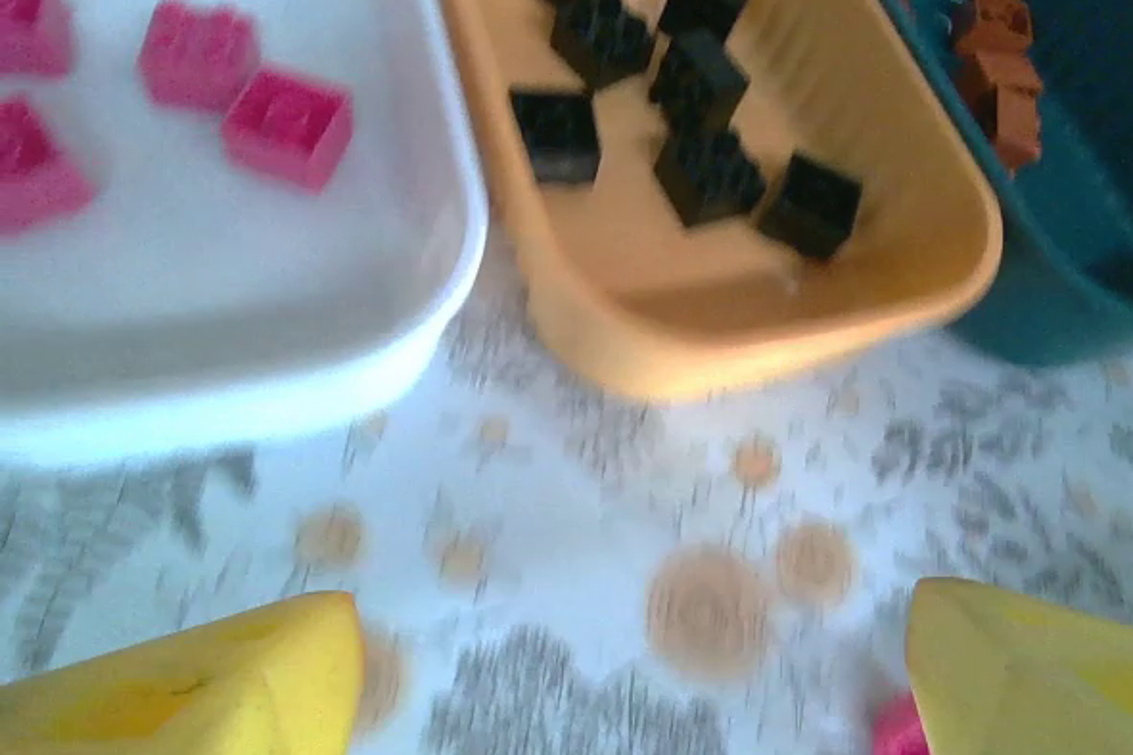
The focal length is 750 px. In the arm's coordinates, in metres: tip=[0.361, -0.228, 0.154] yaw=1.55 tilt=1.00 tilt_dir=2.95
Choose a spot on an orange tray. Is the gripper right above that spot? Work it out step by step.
Orange tray: at (658, 309)
Where the gripper would land: (509, 707)
Gap right in the picture ≈ 0.044 m
Gap up in the picture ≈ 0.133 m
Picture right, in the arm's axes = (cos(yaw), sin(yaw)) = (cos(1.55), sin(1.55)) = (0.021, 1.000)
Picture up, in the arm's axes = (-sin(yaw), cos(yaw)) = (-1.000, 0.021)
Move = gap right * picture right + gap up * picture up = 0.044 * (0.021, 1.000) + 0.133 * (-1.000, 0.021) = (-0.132, 0.047) m
New position = tip + move = (0.361, -0.228) + (-0.132, 0.047) = (0.229, -0.181) m
Length of the move = sqrt((-0.132)^2 + 0.047^2) = 0.140 m
Lined up (within 0.02 m)? 0.140 >= 0.02, so no
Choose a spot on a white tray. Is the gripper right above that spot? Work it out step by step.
White tray: at (215, 305)
Where the gripper would land: (509, 707)
Gap right in the picture ≈ -0.102 m
Gap up in the picture ≈ 0.114 m
Picture right, in the arm's axes = (cos(yaw), sin(yaw)) = (cos(1.55), sin(1.55)) = (0.021, 1.000)
Picture up, in the arm's axes = (-sin(yaw), cos(yaw)) = (-1.000, 0.021)
Move = gap right * picture right + gap up * picture up = -0.102 * (0.021, 1.000) + 0.114 * (-1.000, 0.021) = (-0.116, -0.100) m
New position = tip + move = (0.361, -0.228) + (-0.116, -0.100) = (0.245, -0.328) m
Length of the move = sqrt((-0.116)^2 + (-0.100)^2) = 0.153 m
Lined up (within 0.02 m)? 0.153 >= 0.02, so no
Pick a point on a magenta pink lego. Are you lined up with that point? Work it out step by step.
Magenta pink lego: at (35, 22)
Where the gripper would land: (509, 707)
Gap right in the picture ≈ -0.172 m
Gap up in the picture ≈ 0.198 m
Picture right, in the arm's axes = (cos(yaw), sin(yaw)) = (cos(1.55), sin(1.55)) = (0.021, 1.000)
Picture up, in the arm's axes = (-sin(yaw), cos(yaw)) = (-1.000, 0.021)
Move = gap right * picture right + gap up * picture up = -0.172 * (0.021, 1.000) + 0.198 * (-1.000, 0.021) = (-0.202, -0.168) m
New position = tip + move = (0.361, -0.228) + (-0.202, -0.168) = (0.159, -0.396) m
Length of the move = sqrt((-0.202)^2 + (-0.168)^2) = 0.263 m
Lined up (within 0.02 m)? 0.263 >= 0.02, so no
